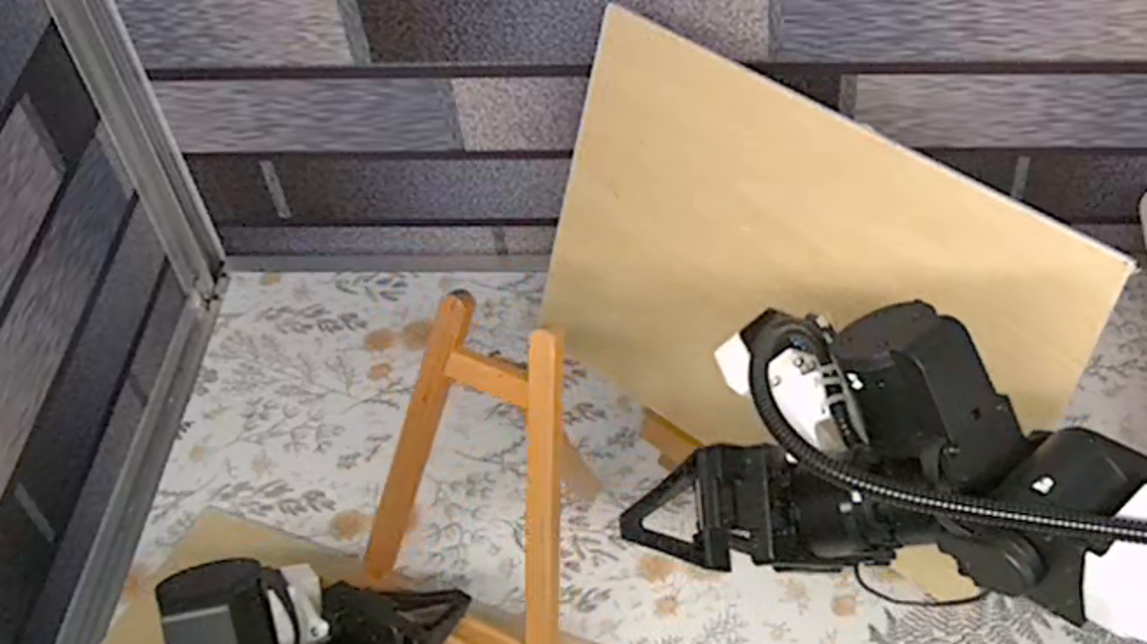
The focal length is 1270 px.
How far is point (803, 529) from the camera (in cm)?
68.1
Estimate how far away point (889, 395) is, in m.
0.616
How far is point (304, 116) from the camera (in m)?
1.143
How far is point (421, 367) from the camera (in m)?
0.817
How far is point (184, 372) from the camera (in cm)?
122.1
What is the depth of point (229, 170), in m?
1.194
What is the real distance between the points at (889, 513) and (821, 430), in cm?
7.9
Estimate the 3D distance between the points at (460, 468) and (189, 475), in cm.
22.8
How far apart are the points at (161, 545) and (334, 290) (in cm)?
29.9
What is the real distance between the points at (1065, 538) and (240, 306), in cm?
90.6
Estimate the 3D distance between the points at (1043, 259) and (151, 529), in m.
0.745
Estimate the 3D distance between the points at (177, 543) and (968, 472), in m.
0.714
